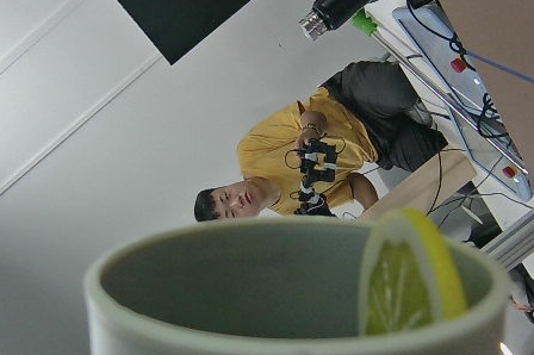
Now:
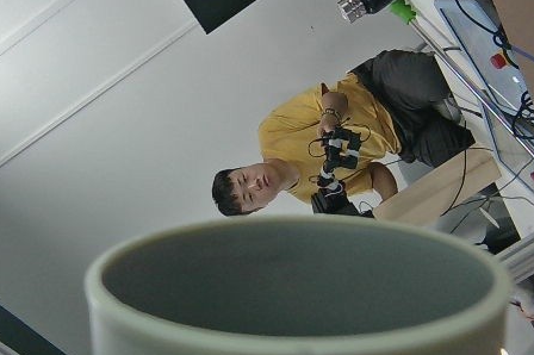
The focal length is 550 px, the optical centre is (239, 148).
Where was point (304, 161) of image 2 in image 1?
[284, 177]
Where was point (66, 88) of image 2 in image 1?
[40, 128]
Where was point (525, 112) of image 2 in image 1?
[488, 112]
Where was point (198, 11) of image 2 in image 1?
[160, 43]
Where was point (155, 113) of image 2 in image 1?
[133, 144]
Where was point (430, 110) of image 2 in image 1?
[402, 116]
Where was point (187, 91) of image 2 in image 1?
[163, 119]
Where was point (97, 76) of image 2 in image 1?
[71, 113]
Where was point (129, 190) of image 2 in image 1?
[113, 223]
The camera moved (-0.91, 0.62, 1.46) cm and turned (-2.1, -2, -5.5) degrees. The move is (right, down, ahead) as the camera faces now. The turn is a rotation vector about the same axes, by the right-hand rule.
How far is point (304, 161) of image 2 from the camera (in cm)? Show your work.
In image 1: (284, 177)
Lens distortion: small
Corrected for the turn = (284, 177) rotated by (2.1, 2, 5.5) degrees = (301, 162)
Disparity in x = 301 - 304 = -3 px, too small to triangulate
Depth by eye: about 220.7 cm
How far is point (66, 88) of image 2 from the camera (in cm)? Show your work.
In image 1: (40, 128)
Lens distortion: small
Corrected for the turn = (40, 128) rotated by (2.1, 2, 5.5) degrees = (65, 90)
Disparity in y = 90 - 88 = 2 px, too small to triangulate
Depth by eye: about 268.7 cm
